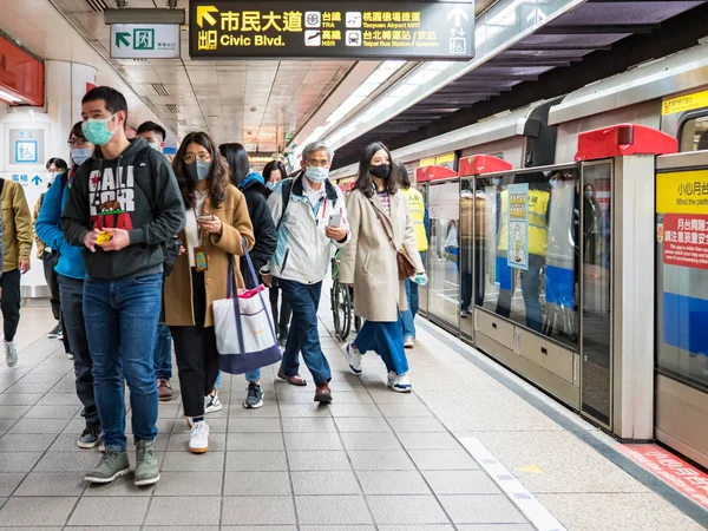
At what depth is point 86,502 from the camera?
9.30 feet

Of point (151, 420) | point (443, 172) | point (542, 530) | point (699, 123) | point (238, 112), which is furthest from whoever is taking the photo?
point (238, 112)

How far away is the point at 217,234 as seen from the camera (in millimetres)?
3414

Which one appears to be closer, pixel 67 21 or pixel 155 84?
pixel 67 21

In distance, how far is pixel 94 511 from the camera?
275 centimetres

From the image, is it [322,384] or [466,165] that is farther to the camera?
[466,165]

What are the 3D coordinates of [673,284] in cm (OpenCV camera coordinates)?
(157, 10, 361)

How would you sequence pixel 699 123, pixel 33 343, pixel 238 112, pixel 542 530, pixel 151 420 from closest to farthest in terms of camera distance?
1. pixel 542 530
2. pixel 151 420
3. pixel 699 123
4. pixel 33 343
5. pixel 238 112

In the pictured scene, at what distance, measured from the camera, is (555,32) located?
5.39 meters

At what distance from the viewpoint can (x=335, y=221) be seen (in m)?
4.20

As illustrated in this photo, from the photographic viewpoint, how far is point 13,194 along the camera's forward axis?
5.19 metres

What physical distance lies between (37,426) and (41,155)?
20.8 ft

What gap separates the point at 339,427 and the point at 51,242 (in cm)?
172

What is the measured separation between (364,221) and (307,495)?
7.23 ft

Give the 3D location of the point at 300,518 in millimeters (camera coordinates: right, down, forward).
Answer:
(-199, 940, 2719)

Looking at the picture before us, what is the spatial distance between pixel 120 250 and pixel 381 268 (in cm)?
210

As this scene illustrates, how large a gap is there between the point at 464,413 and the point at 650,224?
4.81ft

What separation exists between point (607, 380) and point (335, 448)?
4.90 ft

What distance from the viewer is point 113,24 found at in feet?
20.7

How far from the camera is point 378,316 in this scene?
4699 mm

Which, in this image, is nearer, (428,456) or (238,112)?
(428,456)

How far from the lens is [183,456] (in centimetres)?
342

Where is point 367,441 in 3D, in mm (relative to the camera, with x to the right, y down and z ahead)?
(68, 883, 3664)
